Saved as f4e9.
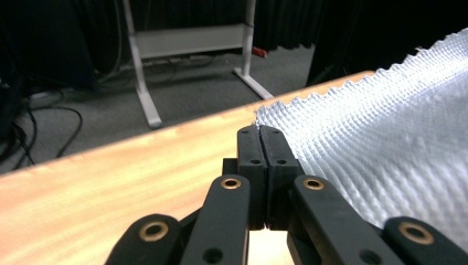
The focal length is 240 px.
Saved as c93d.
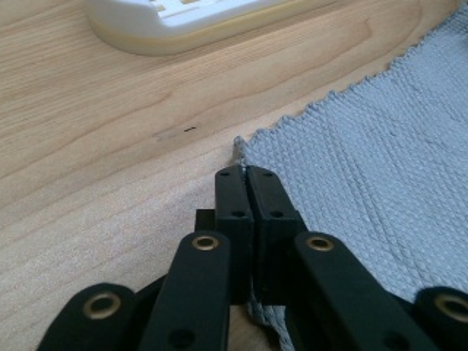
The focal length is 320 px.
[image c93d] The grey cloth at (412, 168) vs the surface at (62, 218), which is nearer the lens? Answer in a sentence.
When the grey cloth at (412, 168) and the surface at (62, 218) are compared by distance to the camera, the closer is the surface at (62, 218).
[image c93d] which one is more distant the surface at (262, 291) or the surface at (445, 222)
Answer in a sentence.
Given the surface at (262, 291) and the surface at (445, 222), the farther one from the lens is the surface at (445, 222).
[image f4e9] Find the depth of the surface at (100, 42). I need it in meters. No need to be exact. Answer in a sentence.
The depth of the surface at (100, 42) is 1.5 m.
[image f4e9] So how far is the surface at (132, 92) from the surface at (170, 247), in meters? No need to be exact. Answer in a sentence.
Measured point to point, the surface at (132, 92) and the surface at (170, 247) are 1.6 m apart.
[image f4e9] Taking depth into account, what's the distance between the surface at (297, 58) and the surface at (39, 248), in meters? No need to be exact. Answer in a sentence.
The distance separating the surface at (297, 58) and the surface at (39, 248) is roughly 2.2 m.
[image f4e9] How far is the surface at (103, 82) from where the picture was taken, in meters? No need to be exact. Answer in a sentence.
The camera depth at the surface at (103, 82) is 1.6 m.
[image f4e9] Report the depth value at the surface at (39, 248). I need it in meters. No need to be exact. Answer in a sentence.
Measured from the camera, the surface at (39, 248) is 0.2 m away.
